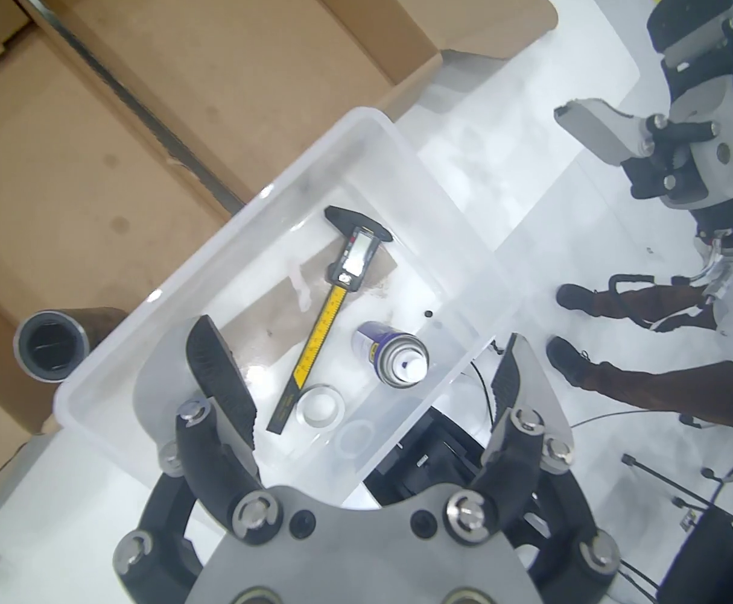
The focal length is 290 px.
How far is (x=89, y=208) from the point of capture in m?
0.242

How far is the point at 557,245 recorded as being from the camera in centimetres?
121.5

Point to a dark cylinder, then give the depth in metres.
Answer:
[51, 345], 0.188 metres

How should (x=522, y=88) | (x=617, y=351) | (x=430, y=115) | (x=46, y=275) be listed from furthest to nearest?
(x=617, y=351) → (x=522, y=88) → (x=430, y=115) → (x=46, y=275)

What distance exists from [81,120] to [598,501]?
6.730ft

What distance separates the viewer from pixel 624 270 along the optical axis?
1.301m

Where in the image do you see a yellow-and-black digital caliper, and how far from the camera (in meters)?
(342,276), 0.284 meters

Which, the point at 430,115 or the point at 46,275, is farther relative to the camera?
the point at 430,115

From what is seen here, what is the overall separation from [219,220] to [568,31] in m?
0.499

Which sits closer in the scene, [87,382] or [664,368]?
[87,382]

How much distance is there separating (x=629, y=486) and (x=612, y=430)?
370mm

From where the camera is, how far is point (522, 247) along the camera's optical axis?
1177 millimetres

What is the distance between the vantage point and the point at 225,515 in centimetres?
6.1

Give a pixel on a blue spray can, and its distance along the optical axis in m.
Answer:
[394, 354], 0.209 m

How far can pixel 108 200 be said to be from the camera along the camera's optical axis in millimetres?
246

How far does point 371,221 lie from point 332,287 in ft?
0.251

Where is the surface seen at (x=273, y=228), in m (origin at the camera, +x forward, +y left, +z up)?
(0.252, 0.081, 0.064)

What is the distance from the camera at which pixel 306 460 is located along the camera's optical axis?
294 mm

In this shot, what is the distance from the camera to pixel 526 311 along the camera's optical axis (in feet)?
3.900

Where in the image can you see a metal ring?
(323,405)

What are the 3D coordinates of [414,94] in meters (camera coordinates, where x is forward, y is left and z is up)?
(0.280, -0.046, 0.198)
